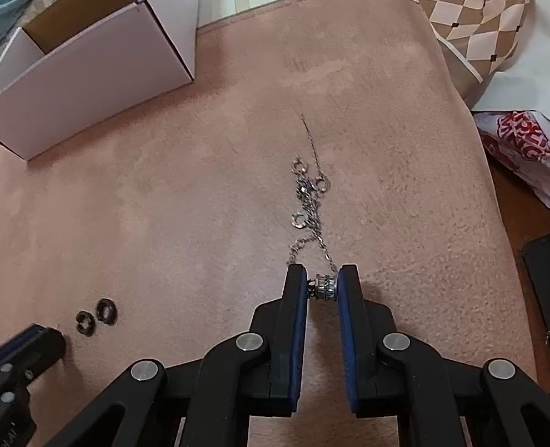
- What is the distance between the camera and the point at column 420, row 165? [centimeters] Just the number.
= 14.5
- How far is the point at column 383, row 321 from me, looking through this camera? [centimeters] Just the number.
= 8.8
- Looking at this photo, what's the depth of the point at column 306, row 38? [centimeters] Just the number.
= 19.5
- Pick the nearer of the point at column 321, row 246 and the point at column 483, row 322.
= point at column 483, row 322
